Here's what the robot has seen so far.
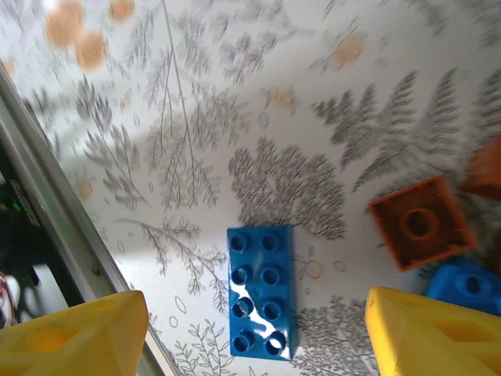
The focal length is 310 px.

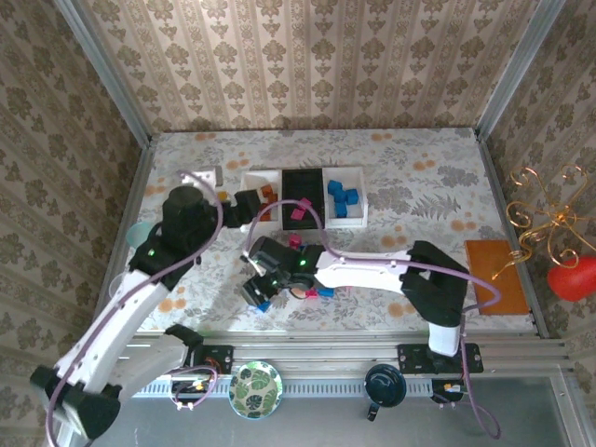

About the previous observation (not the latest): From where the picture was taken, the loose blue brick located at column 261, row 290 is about 6 in away.
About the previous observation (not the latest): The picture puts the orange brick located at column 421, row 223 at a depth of 5 in.
